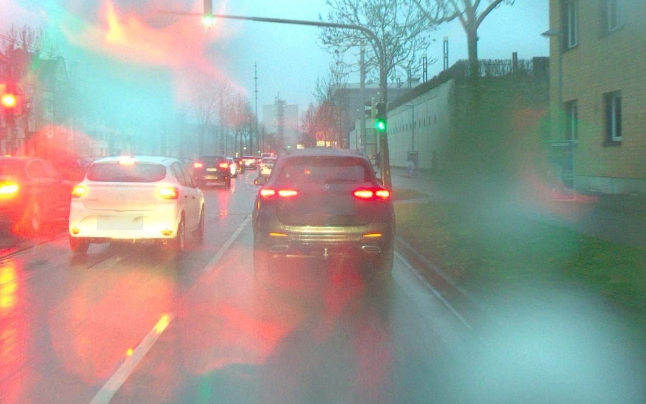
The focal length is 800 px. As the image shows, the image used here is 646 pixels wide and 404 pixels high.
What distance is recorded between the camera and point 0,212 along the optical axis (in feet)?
47.6

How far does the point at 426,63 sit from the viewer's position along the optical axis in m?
27.2

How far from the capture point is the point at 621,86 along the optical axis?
2380 centimetres

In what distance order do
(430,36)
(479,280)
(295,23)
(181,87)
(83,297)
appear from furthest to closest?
(181,87) > (430,36) > (295,23) > (83,297) > (479,280)

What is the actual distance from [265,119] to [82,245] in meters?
3.90

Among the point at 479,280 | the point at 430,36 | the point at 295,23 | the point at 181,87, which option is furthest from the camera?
the point at 181,87

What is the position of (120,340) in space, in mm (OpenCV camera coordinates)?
(-2913, 1891, 11603)

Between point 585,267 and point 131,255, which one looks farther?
point 131,255

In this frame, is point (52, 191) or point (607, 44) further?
point (607, 44)

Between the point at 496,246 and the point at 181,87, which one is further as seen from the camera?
the point at 181,87

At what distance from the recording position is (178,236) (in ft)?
39.1

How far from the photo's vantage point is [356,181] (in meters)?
9.61

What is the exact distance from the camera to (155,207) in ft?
38.5

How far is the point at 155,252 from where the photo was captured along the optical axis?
11.8m

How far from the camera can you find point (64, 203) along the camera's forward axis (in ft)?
38.3

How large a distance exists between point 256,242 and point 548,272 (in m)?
3.41

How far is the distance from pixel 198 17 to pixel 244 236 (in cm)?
1626

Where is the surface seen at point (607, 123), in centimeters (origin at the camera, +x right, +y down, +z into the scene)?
(902, -237, 2520)

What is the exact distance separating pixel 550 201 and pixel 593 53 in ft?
21.1

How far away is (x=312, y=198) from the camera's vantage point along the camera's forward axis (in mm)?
9572

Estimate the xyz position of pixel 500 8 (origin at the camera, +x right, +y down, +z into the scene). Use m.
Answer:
(3.78, -3.94, 16.84)

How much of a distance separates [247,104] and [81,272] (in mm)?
4110

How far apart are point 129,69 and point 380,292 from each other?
44363 mm
